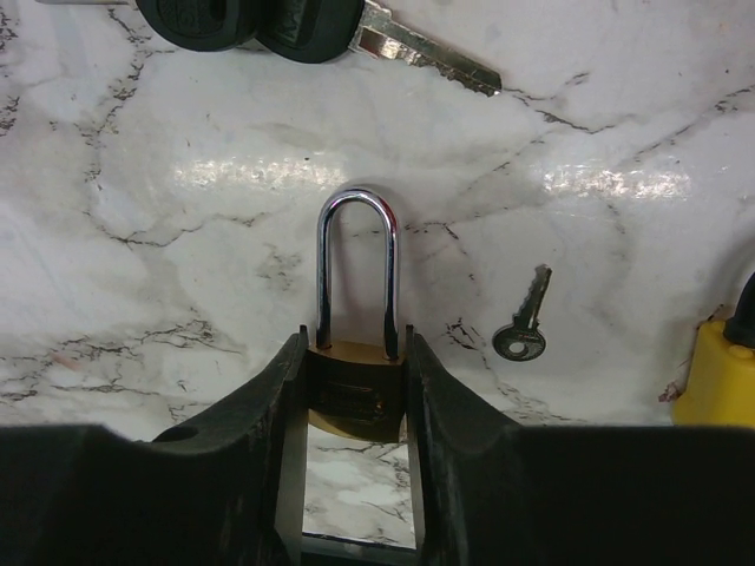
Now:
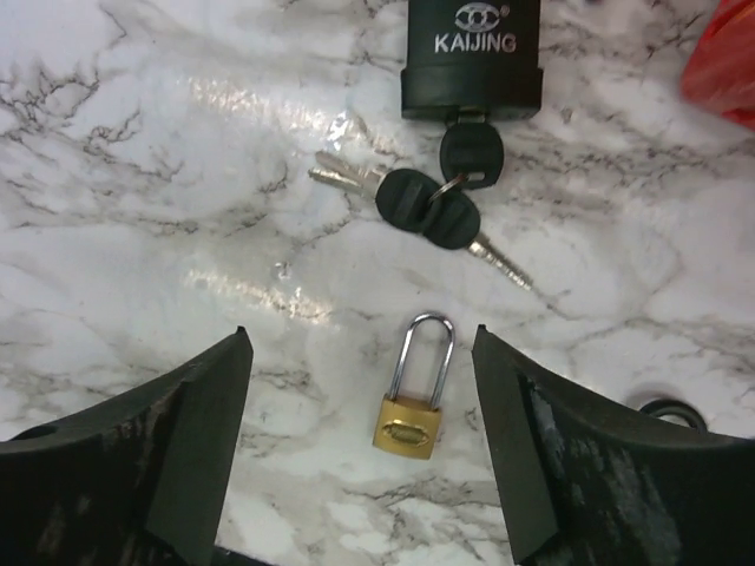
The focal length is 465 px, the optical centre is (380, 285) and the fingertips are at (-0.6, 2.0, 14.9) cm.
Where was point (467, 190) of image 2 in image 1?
out of view
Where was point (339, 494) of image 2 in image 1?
[315, 453]
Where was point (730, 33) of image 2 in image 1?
out of view
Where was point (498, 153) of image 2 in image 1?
out of view
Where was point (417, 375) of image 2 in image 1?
[355, 292]
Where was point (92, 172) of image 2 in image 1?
out of view
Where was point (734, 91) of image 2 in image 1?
out of view
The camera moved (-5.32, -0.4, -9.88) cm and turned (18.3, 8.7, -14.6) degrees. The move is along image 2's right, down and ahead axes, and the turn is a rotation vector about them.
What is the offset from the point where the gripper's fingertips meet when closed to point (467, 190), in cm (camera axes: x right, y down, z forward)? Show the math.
Same point in image 1: out of view, so can't triangulate
Estimated depth ≈ 19.8 cm
Right of the camera = (x − centre x) × depth / focal length = (467 − 380) × 19.8 / 465 = 3.7 cm
Down from the camera = (y − centre y) × depth / focal length = (190 − 285) × 19.8 / 465 = -4.0 cm
From the fingertips = (right, down, depth) − fingertips = (3.7, -4.0, 19.8) − (-0.6, 2.0, 14.9) = (4.3, -6.0, 4.9) cm
Would closing now pinch that exact spot? no
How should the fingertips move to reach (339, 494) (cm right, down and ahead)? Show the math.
Same point in image 1: (315, 453)
Lens distortion: small
Without the rotation = (315, 453) rotated by (-18.3, -8.7, 14.6) degrees = (148, 622)
Parallax in x = 148 − 339 = -191 px
Pixels from centre = 148 − 380 = -232 px
Depth = (focal length × move right − pixels from centre × move ahead) / parallax = (465 × (-5.32) − (-232) × (-9.88)) / (-191) = (-2473.8 − 2292.16) / (-191) = -4765.96 / (-191) = 25.0 cm
Right of the camera = (x − centre x) × depth / focal length = (339 − 380) × 25.0 / 465 = -2.2 cm
Down from the camera = (y − centre y) × depth / focal length = (494 − 285) × 25.0 / 465 = 11.2 cm
From the fingertips = (right, down, depth) − fingertips = (-2.2, 11.2, 25.0) − (-0.6, 2.0, 14.9) = (-1.6, 9.2, 10.1) cm
Would closing now pinch that exact spot? no
